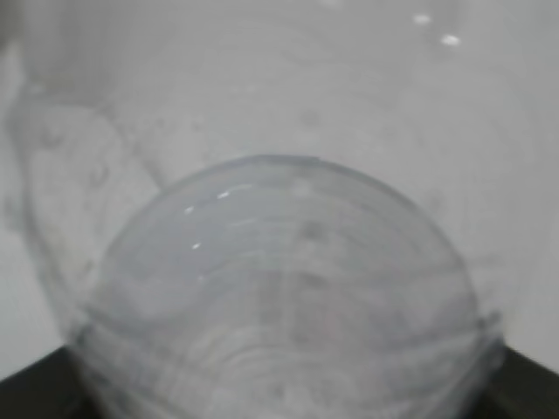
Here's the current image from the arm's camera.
> At what distance from the camera does pixel (526, 22) appear?
31.6 centimetres.
